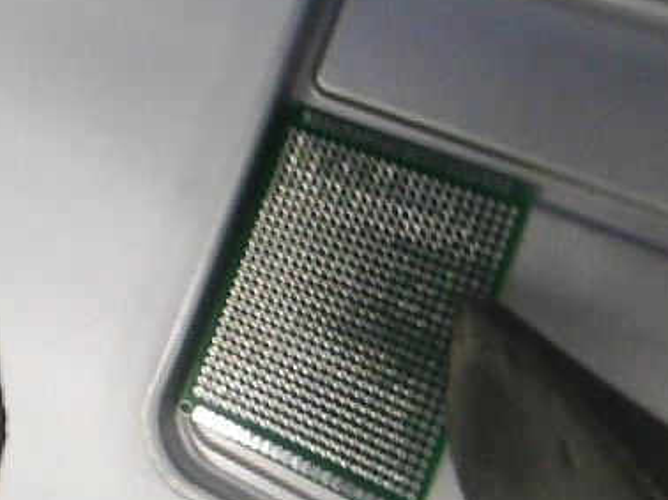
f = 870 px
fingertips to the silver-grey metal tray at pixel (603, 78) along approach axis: 9 centimetres
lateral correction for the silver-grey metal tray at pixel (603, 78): right
